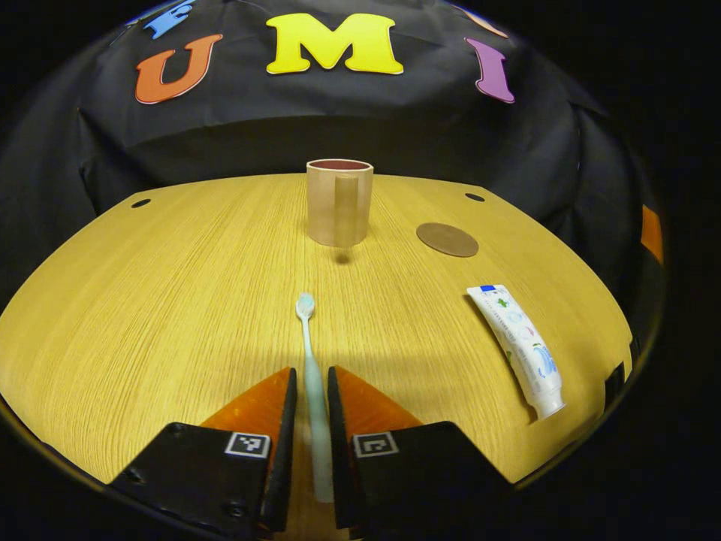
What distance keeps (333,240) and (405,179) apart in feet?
1.34

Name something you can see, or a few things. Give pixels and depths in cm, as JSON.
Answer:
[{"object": "desk", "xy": [152, 300], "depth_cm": 16.0}, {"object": "cup", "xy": [339, 201], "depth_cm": 21.7}, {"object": "toothbrush", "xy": [312, 376], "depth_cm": 13.5}]

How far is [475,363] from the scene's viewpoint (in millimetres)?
162

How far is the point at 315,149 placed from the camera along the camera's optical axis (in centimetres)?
51.3

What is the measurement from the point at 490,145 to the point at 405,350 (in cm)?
72.7

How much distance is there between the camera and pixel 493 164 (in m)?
0.60

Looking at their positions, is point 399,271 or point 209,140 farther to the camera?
point 209,140

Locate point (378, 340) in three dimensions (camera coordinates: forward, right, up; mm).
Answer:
(173, 15, -59)

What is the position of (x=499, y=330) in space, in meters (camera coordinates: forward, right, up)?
(0.175, 0.122, -0.056)

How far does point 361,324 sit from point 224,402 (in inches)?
4.71

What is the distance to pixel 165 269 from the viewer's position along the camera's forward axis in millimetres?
199

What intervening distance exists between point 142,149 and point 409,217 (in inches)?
28.08

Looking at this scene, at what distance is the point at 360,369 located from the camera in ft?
0.50

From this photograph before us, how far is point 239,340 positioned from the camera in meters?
0.15

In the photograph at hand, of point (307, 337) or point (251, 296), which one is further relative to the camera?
point (251, 296)

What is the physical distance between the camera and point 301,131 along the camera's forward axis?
0.47 meters

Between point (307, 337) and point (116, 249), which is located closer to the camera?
point (307, 337)

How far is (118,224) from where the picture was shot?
282 millimetres
